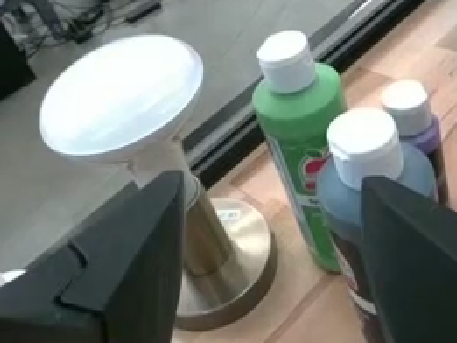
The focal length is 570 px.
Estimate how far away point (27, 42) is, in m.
2.945
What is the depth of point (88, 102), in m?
0.299
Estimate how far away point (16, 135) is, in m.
2.370
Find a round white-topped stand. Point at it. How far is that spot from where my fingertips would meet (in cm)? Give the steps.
Where the fingertips would meet: pixel (274, 197), depth: about 11.0 cm
Round white-topped stand: pixel (118, 104), depth: about 29.5 cm
Ahead = object depth - fingertip depth = 29.5 - 11.0 = 18.5 cm
Right of the fingertips: about -6.4 cm
Down from the fingertips: about -1.6 cm
Distance = sqrt(ahead^2 + right^2 + down^2) = sqrt(18.5^2 + (-6.4)^2 + (-1.6)^2) = 19.6 cm
